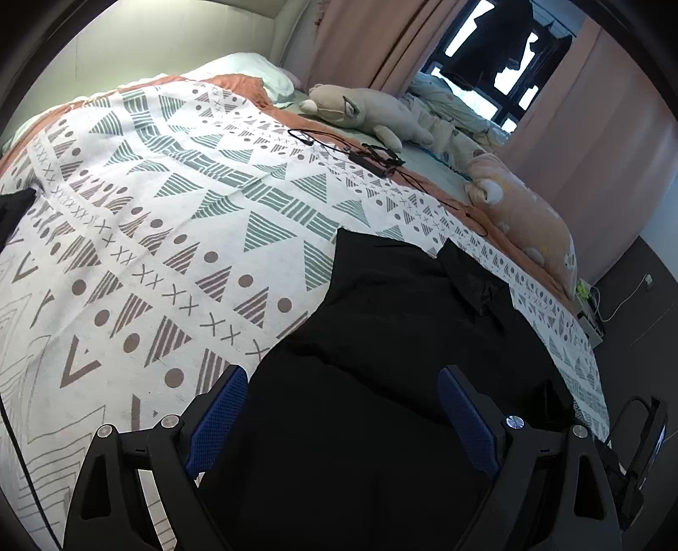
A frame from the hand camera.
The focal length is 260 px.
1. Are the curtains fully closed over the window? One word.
No
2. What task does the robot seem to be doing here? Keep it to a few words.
Folding a black shirt on a bed
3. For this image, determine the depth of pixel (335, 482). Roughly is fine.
about 0.14 m
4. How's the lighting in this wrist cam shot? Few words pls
fairly dim, some daylight from the window
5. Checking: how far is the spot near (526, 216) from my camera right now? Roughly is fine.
about 0.74 m
